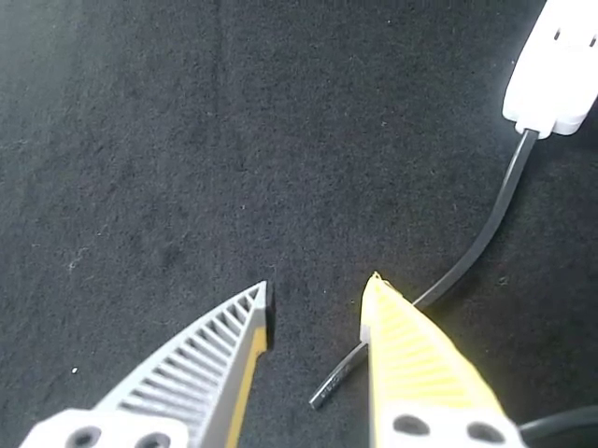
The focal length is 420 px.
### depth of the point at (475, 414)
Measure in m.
About 0.077 metres.

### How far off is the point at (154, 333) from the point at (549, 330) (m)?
About 0.157 metres.

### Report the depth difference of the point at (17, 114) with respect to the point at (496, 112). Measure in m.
About 0.094 metres.

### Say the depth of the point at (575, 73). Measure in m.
About 0.155 metres.

